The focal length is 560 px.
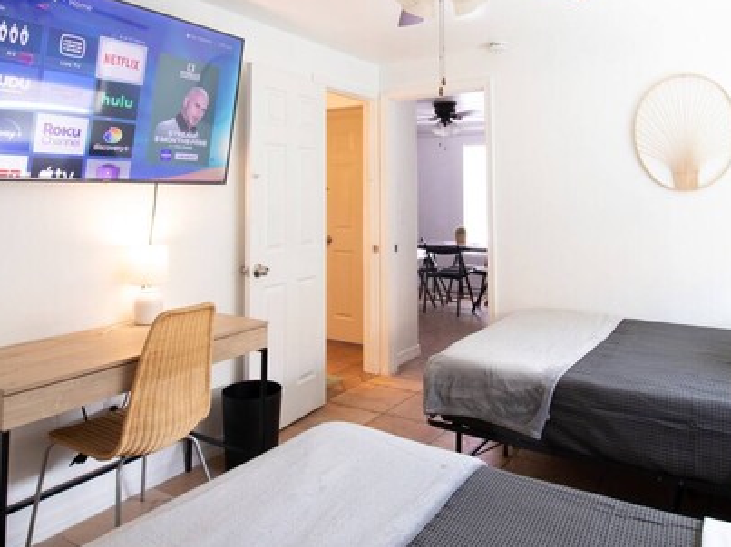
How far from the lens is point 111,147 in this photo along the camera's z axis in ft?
8.01

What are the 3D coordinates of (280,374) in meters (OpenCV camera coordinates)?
(-0.51, 0.60, 3.49)

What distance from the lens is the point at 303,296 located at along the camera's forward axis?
12.1ft

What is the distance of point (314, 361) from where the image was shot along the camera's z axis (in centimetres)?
378

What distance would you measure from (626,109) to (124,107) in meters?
2.93

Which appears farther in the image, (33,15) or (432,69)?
(432,69)

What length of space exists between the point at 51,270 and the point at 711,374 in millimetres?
2838

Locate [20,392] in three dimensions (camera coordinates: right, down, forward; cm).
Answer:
(-109, 37, 186)

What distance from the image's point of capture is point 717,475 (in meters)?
2.05

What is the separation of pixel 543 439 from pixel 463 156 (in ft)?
21.0

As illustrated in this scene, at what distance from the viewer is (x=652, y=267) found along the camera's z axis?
347 centimetres

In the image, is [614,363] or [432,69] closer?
[614,363]

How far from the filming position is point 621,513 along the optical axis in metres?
1.43

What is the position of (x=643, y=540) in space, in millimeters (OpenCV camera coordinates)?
(633, 604, 1306)

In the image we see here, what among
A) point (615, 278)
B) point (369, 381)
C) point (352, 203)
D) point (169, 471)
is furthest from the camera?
point (352, 203)

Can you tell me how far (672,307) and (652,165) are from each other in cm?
89

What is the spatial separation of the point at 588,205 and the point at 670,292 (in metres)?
0.73

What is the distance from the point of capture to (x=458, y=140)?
8318 millimetres

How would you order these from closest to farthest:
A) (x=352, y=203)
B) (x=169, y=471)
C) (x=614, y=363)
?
(x=614, y=363), (x=169, y=471), (x=352, y=203)

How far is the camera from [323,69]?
3.79 m

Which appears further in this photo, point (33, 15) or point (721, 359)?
point (721, 359)

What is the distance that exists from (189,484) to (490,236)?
8.05 ft

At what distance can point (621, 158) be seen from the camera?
11.5 ft
